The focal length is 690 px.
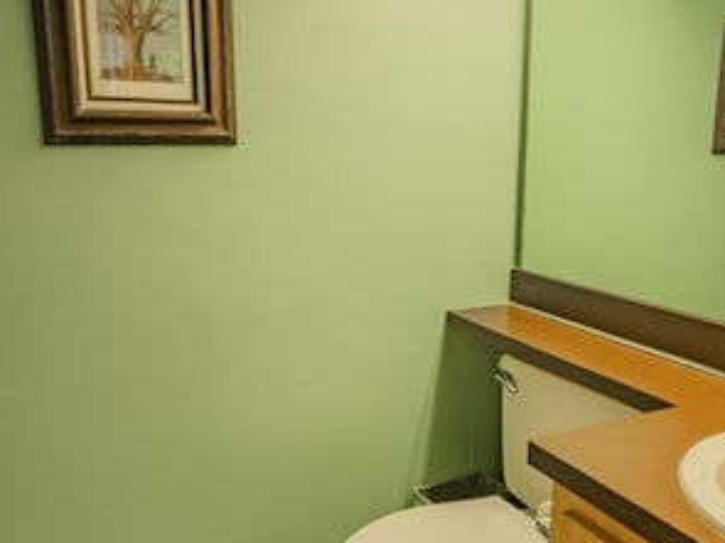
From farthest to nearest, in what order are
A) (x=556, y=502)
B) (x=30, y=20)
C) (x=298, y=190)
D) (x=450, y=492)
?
(x=450, y=492), (x=298, y=190), (x=30, y=20), (x=556, y=502)

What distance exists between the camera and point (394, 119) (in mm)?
1821

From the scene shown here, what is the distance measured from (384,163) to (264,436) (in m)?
0.79

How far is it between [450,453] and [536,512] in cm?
41

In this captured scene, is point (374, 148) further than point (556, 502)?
Yes

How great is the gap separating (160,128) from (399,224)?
0.65 meters

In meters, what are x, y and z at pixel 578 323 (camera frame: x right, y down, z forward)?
(0.60, 0.14, 1.84)

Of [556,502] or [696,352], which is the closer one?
[556,502]

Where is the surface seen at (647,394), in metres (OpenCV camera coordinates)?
(0.57, 0.24, 1.31)

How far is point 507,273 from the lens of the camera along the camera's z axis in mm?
2063

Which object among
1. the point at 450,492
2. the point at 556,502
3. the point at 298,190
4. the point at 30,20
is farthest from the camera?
the point at 450,492

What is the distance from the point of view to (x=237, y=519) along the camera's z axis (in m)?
1.87

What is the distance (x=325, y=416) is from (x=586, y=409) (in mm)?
720

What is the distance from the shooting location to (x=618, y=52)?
1789 millimetres

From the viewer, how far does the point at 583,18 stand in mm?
1849

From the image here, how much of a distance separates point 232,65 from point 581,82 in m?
0.94

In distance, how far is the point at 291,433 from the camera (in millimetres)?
1877

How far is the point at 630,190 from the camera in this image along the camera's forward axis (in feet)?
5.89

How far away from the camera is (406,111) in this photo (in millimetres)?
1831

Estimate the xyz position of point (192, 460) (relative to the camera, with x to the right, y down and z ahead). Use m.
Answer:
(-0.42, 0.48, 1.79)

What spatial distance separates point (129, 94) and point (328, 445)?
1.03 m

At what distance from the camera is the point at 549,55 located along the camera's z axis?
192cm
